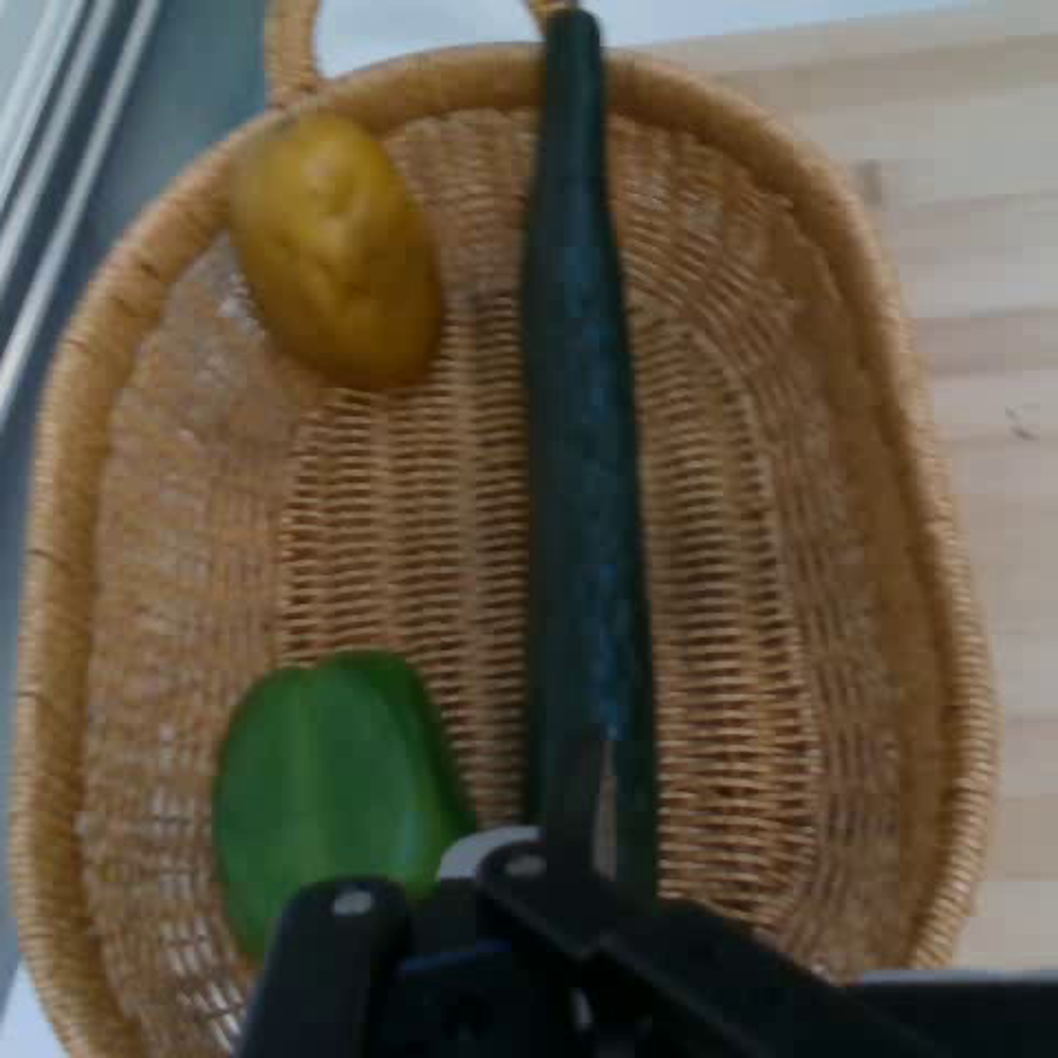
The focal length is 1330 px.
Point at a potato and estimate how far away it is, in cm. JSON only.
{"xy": [331, 236], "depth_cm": 41.3}
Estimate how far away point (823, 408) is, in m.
0.43
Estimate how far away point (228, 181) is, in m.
0.45
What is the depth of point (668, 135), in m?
0.45
